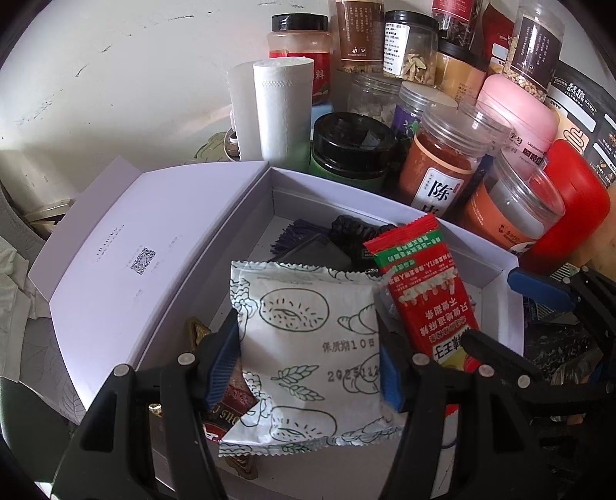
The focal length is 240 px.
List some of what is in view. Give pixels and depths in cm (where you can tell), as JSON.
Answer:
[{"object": "red container", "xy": [574, 200]}, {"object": "white box", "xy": [347, 189], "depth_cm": 17.2}, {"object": "paper roll", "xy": [281, 112], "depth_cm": 17.0}, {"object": "black-lidded green jar", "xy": [350, 154], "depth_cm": 17.4}, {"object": "orange-filled jar", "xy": [443, 169], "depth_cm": 15.4}, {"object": "red packet", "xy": [420, 292], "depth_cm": 13.8}]

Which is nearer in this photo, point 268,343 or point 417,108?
point 268,343

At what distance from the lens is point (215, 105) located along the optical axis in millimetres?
282

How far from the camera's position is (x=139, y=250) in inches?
5.94

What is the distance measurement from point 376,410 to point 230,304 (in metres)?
0.13

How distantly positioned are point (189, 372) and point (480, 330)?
226 mm

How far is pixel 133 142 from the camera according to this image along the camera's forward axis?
12.13 inches

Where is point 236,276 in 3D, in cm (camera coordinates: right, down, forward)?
(-3.2, 1.3, 10.9)

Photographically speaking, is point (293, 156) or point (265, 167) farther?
point (293, 156)

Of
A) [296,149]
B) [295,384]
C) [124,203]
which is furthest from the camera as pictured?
[124,203]

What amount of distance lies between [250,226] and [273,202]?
3.6 centimetres

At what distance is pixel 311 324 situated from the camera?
9.5 cm

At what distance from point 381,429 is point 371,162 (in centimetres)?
18.2

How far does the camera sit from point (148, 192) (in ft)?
0.71

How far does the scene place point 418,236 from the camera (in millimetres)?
152

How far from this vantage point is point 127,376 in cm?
5.7

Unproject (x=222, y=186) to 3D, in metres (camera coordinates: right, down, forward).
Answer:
(-0.064, -0.049, 0.174)

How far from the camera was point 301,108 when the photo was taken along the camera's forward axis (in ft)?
0.58
